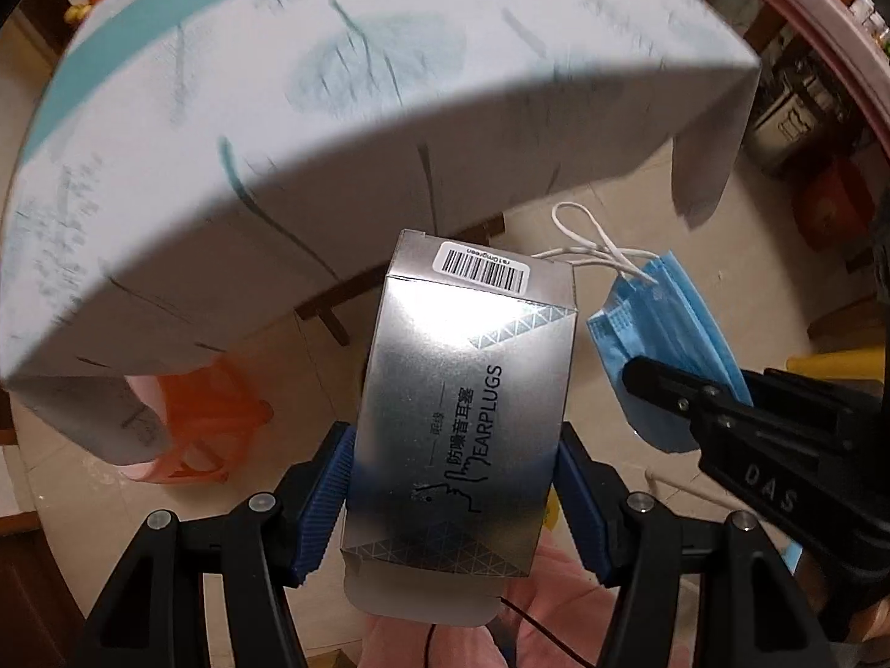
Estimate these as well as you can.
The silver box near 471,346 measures 5.8 centimetres across.
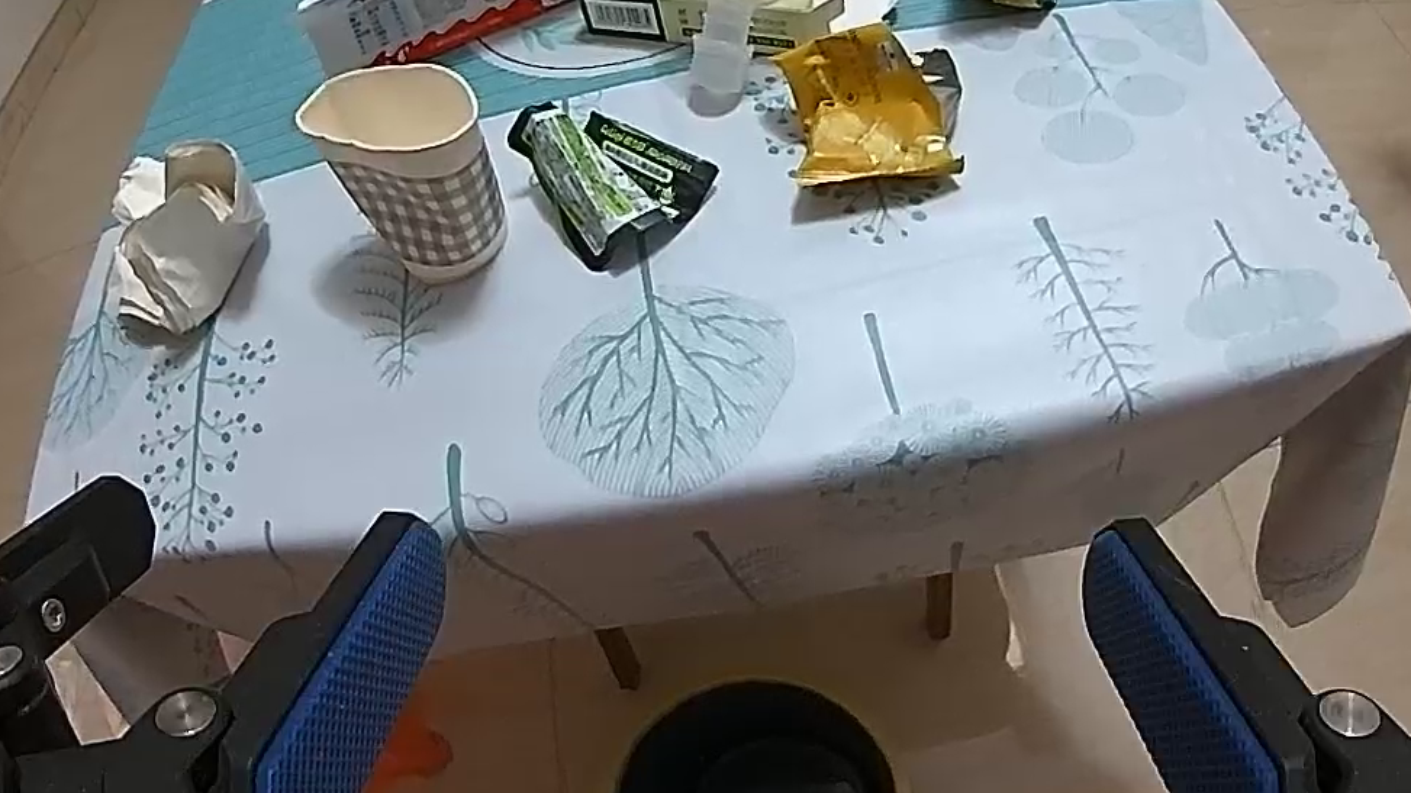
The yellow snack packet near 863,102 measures 6.3 centimetres across.
